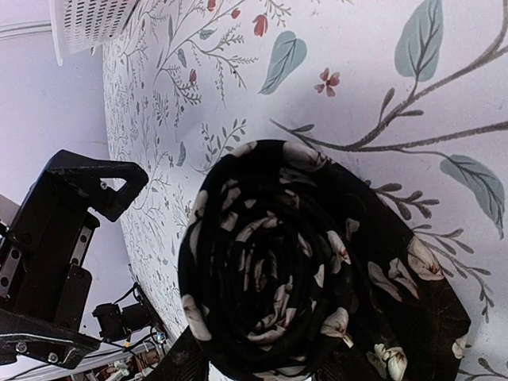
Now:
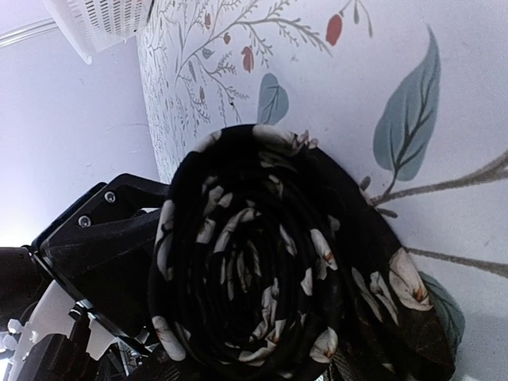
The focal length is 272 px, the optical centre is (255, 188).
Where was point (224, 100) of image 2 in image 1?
[224, 72]
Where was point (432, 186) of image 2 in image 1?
[449, 77]
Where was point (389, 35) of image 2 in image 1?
out of view
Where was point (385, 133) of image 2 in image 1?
[404, 50]
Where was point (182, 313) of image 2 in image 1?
on the gripper
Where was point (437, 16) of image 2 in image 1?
out of view
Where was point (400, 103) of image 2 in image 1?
[415, 26]
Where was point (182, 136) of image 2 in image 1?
[157, 134]
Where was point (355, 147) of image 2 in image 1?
[378, 67]
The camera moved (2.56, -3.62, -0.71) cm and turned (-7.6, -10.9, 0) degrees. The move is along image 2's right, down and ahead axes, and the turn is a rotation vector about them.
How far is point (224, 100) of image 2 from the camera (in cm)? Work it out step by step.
Match in image 1: (224, 72)
Lens distortion: too large to triangulate
Estimated depth ≈ 14.1 cm
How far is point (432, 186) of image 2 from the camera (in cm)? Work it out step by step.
Match in image 1: (449, 77)
Lens distortion: too large to triangulate
Estimated depth ≈ 4.8 cm
